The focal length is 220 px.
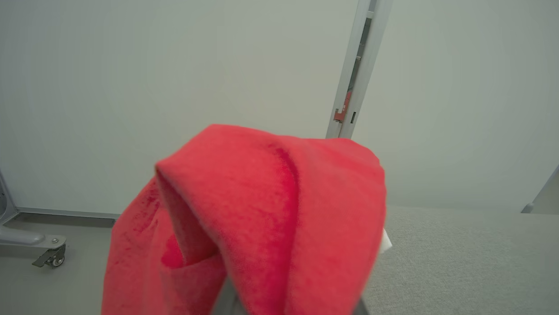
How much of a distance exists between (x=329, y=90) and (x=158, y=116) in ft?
1.549

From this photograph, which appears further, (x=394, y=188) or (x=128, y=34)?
(x=394, y=188)

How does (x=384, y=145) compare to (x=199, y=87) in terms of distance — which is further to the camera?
(x=384, y=145)

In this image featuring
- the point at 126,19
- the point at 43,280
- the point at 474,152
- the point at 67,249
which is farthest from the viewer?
the point at 474,152

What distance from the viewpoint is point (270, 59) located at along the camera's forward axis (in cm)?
56.2

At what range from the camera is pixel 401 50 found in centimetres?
58.0

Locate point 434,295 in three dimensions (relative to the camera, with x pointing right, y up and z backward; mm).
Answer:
(197, -176, -269)

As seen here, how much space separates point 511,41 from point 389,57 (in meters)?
0.379

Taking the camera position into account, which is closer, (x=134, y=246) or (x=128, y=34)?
(x=134, y=246)

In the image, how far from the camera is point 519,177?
32.86 inches

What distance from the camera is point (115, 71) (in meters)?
0.532

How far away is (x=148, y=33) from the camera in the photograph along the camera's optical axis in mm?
503

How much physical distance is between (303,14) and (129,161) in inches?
24.34

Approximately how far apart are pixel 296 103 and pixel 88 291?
2.431ft

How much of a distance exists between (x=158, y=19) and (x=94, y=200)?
1.867 feet

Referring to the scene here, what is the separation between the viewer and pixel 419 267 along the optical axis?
1.021ft

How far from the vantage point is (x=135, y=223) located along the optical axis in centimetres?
14.4

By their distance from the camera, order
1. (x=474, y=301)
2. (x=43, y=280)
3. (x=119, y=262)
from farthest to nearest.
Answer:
(x=43, y=280)
(x=474, y=301)
(x=119, y=262)

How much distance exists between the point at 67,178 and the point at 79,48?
380mm

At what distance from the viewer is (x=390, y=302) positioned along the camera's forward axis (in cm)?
26.1

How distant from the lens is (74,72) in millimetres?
520

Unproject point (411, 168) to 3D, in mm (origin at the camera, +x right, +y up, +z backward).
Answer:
(454, -38, -749)

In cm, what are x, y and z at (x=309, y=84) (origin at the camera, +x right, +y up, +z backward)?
(8.2, 20.0, -60.2)
